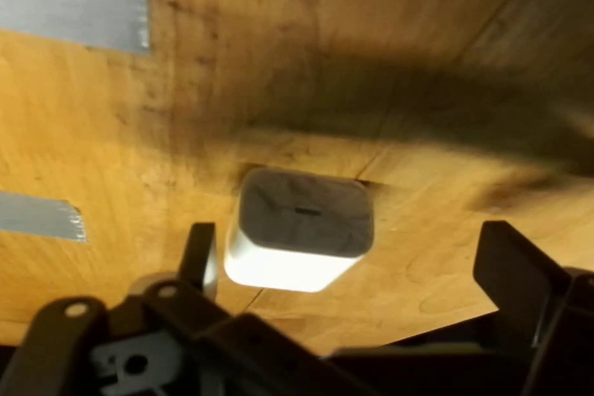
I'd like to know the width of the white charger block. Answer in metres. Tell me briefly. 0.044 m
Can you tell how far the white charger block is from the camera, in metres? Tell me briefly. 0.144 m.
